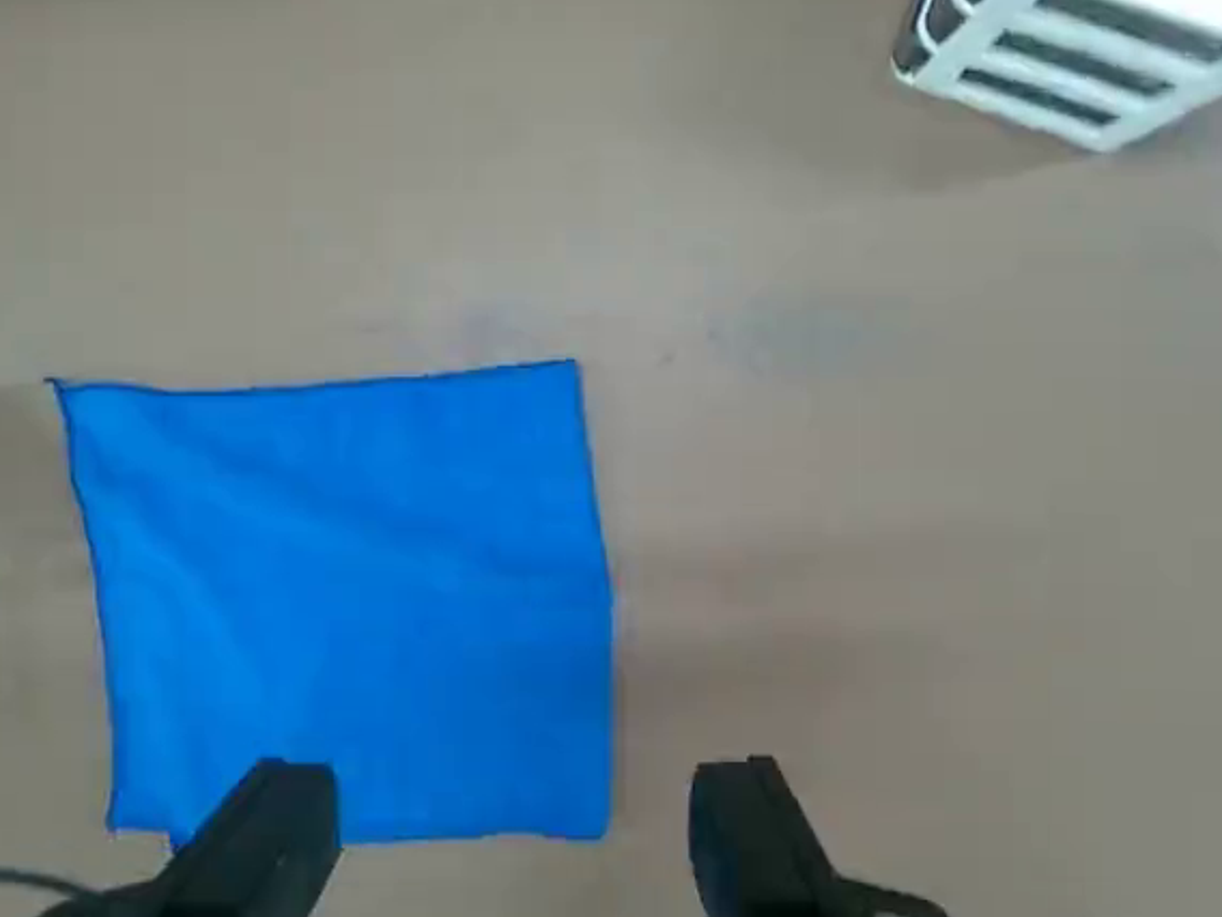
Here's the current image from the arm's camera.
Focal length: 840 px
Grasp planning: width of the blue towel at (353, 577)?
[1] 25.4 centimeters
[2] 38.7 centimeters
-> 2
